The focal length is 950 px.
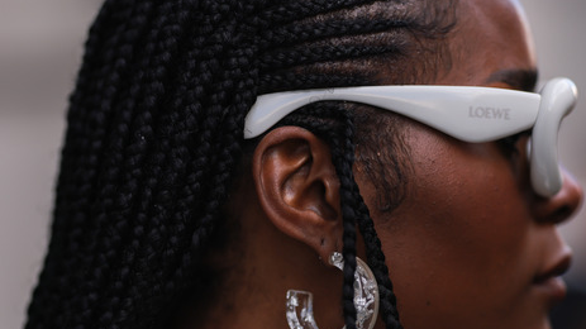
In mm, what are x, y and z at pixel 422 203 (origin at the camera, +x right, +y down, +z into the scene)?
(240, 72, 1757)

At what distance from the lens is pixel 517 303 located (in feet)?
6.13

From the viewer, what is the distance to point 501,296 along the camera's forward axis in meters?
1.84

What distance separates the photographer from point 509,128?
1.78m

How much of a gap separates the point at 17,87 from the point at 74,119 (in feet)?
14.1

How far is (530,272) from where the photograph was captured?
6.17ft

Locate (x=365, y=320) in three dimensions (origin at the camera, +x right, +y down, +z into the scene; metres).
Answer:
(0.13, 0.29, 1.72)

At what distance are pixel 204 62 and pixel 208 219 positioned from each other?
0.29 metres

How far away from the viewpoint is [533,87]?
1950mm

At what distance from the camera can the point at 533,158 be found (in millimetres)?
1818

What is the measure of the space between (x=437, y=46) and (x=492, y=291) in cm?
49

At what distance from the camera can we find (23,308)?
19.5ft

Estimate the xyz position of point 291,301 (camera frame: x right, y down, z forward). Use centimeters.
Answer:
(0, 26, 177)

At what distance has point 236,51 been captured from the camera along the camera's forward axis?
175cm

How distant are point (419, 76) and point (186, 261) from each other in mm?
560

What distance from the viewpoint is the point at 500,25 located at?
1904 millimetres

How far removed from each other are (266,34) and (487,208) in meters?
0.53

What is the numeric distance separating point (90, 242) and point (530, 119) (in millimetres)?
872
